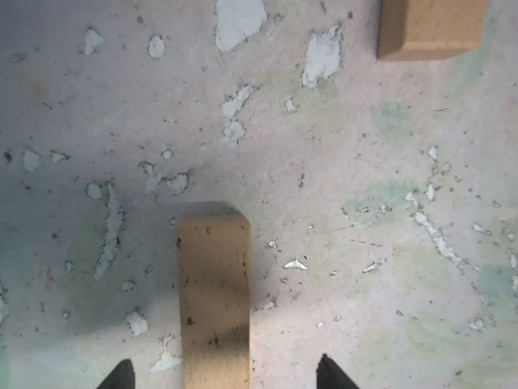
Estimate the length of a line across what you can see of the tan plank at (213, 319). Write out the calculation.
True span ≈ 2.8 cm
Endpoints: (181, 320), (249, 318)
Span in pixels = √((249 - 181)² + (320 - 318)²) = 68 px
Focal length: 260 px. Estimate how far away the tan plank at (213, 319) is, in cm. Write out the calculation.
Depth = focal length · true span / span in pixels = 260 · 2.8 / 68 = 10.7 cm
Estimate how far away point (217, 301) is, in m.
0.106
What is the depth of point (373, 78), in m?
0.104
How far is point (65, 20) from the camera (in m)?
0.091
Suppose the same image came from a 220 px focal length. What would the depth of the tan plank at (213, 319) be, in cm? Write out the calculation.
Depth = focal length · true span / span in pixels = 220 · 2.8 / 68 = 9.1 cm
